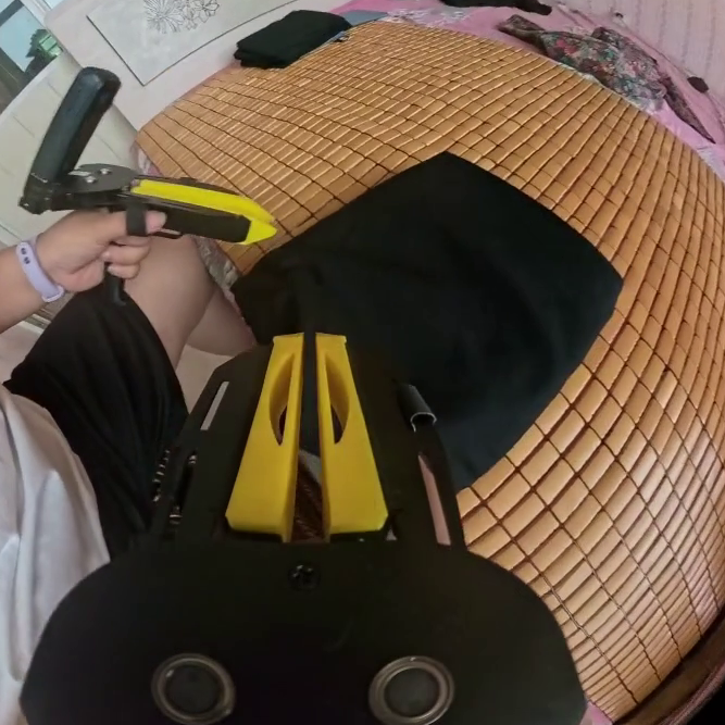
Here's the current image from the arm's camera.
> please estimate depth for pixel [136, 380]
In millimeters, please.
Looks like 276 mm.
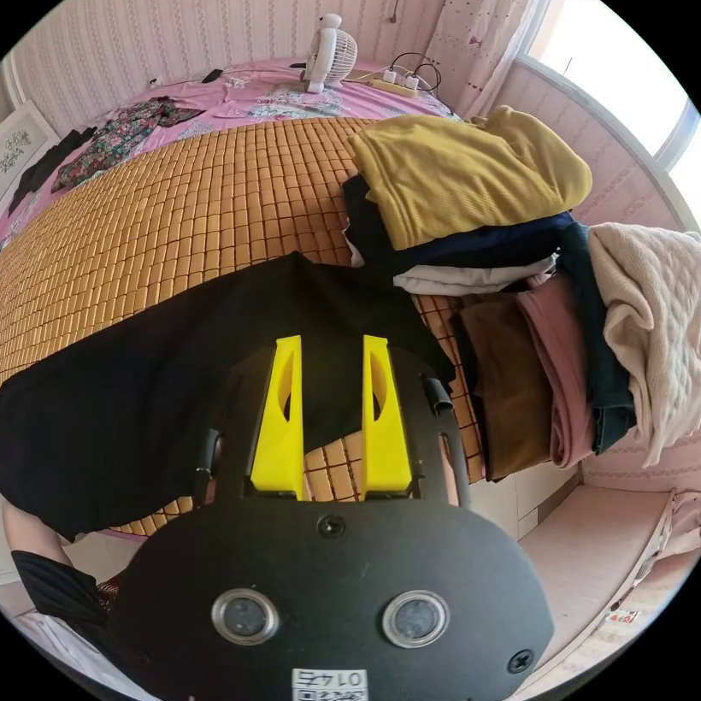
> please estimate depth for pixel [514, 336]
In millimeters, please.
Looks like 247 mm.
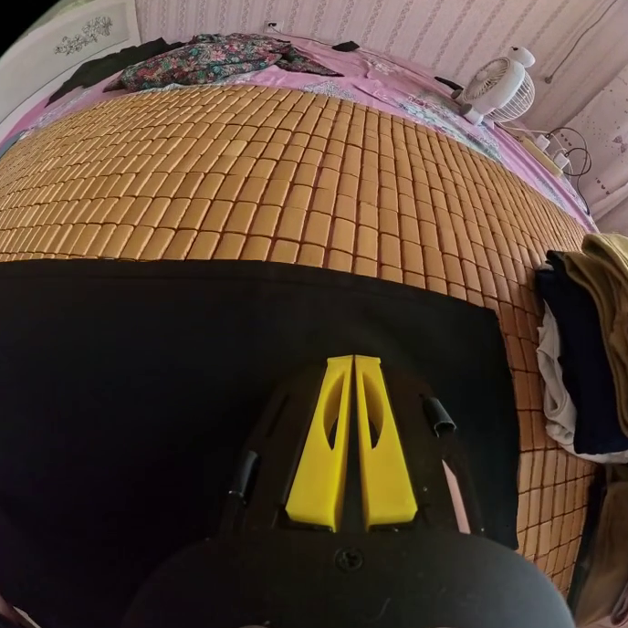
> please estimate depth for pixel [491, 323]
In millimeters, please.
Looks like 207 mm.
